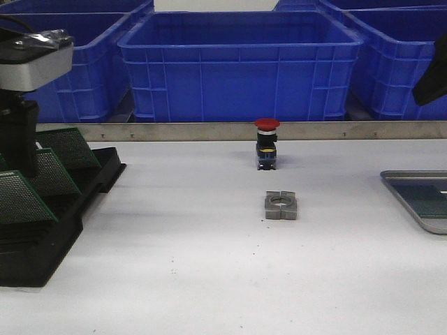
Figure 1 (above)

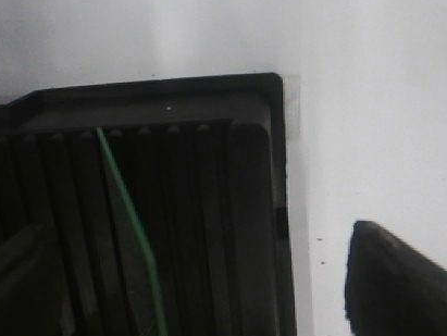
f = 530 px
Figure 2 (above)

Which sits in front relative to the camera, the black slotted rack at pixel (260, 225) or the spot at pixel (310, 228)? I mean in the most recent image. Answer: black slotted rack at pixel (260, 225)
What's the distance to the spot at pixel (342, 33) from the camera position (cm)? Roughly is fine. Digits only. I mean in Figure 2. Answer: 18
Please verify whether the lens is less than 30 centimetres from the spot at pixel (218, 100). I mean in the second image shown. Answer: Yes
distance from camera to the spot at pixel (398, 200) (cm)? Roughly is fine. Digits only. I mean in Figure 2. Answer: 20
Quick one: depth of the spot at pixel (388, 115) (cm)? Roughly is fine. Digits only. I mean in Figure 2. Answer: 19
